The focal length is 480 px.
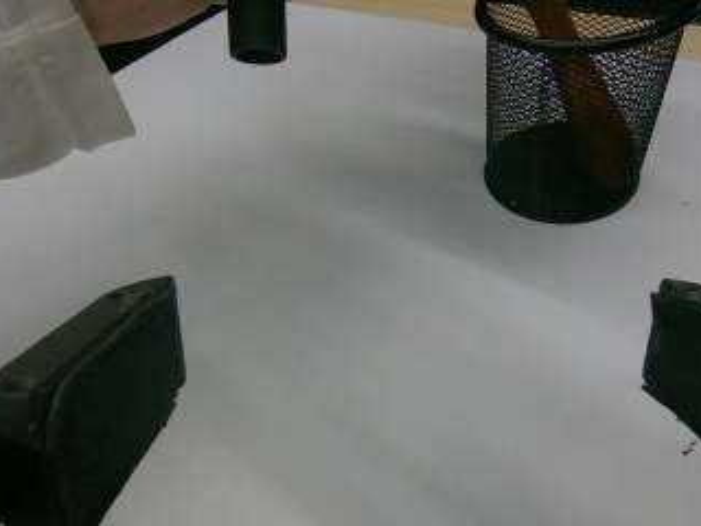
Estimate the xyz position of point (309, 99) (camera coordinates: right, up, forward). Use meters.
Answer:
(-0.031, 0.129, 0.376)

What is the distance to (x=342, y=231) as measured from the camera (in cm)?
27.3

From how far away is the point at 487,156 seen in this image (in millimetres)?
266

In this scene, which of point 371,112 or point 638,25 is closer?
point 638,25

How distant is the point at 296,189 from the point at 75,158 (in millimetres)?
206

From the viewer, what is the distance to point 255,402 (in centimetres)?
21.4

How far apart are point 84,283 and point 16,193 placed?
14.3 cm

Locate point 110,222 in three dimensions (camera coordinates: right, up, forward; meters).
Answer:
(-0.159, 0.027, 0.323)

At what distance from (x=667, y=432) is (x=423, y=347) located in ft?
0.321

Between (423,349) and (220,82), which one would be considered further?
(220,82)

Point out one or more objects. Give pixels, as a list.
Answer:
- mesh cup (575,121)

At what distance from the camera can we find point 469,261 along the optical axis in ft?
0.789

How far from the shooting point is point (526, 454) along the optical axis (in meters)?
0.176

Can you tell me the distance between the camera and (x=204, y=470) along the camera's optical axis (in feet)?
0.652

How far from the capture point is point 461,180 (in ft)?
0.920

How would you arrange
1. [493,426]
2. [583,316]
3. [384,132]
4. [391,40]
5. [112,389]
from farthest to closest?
1. [391,40]
2. [384,132]
3. [583,316]
4. [493,426]
5. [112,389]

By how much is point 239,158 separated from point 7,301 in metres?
0.168

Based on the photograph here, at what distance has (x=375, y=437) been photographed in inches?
7.58
